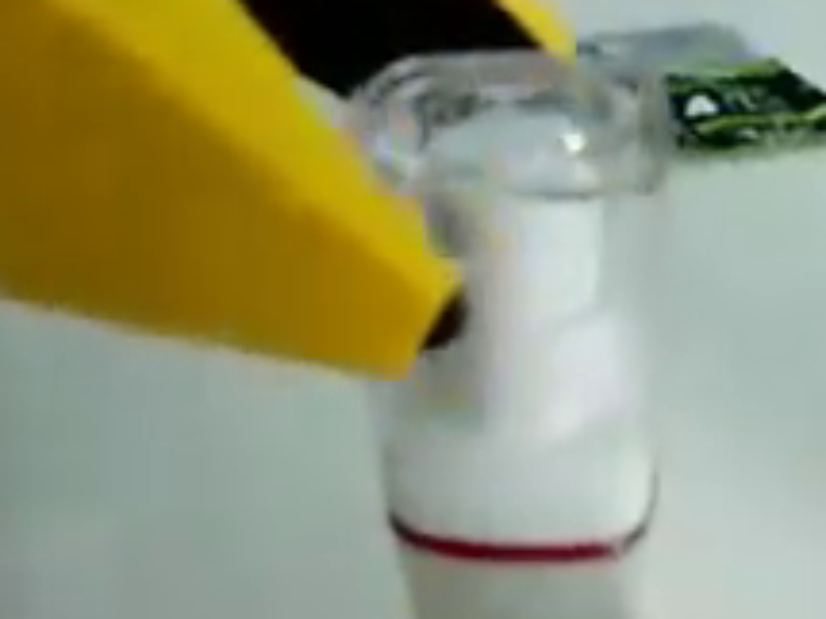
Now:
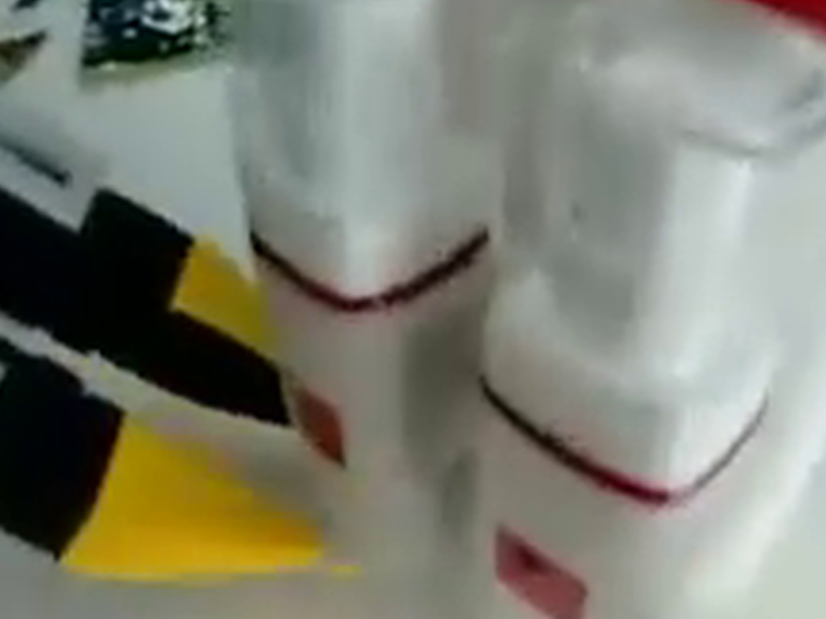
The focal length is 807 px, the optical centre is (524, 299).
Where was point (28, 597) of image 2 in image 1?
out of view
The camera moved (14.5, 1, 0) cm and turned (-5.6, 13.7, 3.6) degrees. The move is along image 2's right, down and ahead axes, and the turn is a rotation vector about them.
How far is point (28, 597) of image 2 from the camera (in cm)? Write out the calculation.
Same point in image 1: out of view, so can't triangulate
Estimated depth ≈ 14.3 cm
